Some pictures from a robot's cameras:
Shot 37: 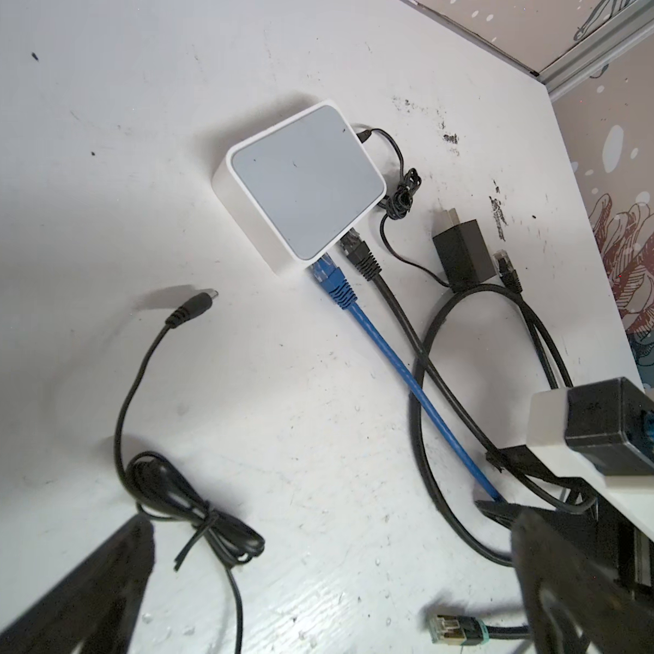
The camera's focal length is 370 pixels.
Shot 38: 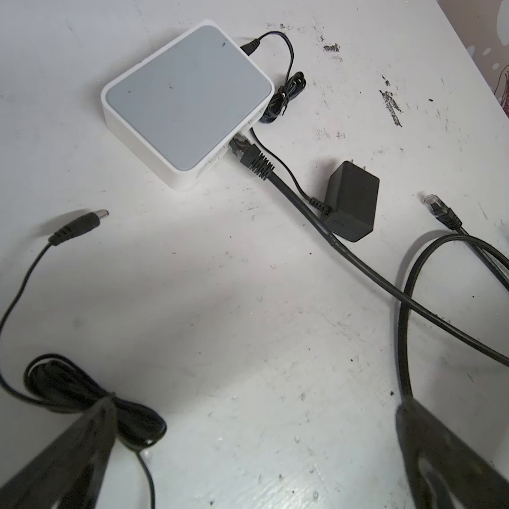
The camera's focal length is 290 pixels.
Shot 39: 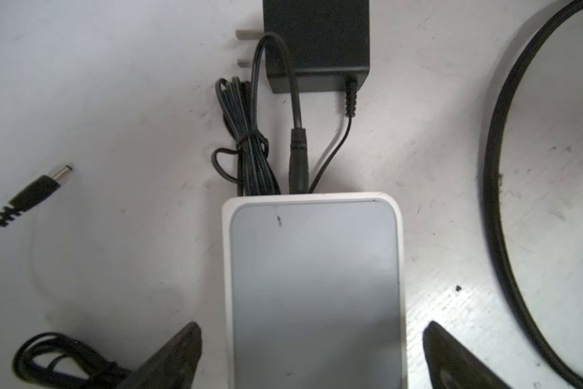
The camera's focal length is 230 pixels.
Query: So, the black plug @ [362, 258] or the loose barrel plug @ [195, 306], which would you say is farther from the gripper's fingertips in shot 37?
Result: black plug
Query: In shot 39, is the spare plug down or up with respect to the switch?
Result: up
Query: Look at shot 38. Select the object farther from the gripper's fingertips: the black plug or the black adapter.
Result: black adapter
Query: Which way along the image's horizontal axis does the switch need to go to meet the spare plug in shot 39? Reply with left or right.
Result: left
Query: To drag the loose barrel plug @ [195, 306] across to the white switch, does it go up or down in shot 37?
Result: up
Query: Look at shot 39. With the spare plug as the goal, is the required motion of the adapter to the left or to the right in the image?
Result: left
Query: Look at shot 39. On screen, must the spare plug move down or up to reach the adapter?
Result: up
